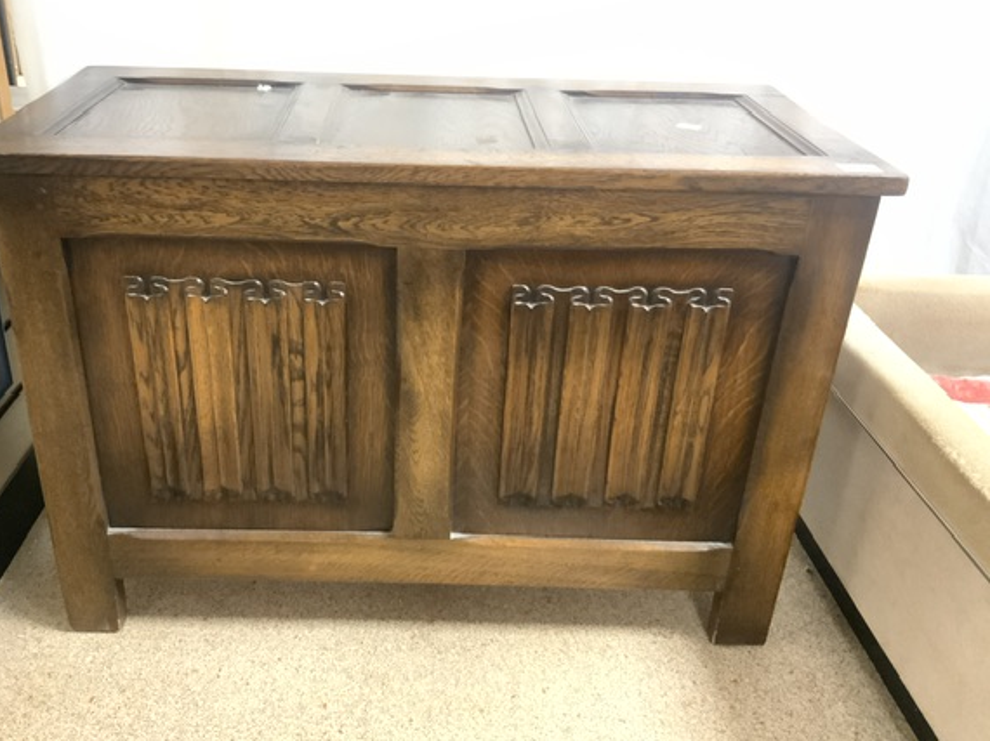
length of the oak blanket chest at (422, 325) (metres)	0.95
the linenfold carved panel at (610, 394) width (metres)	0.28
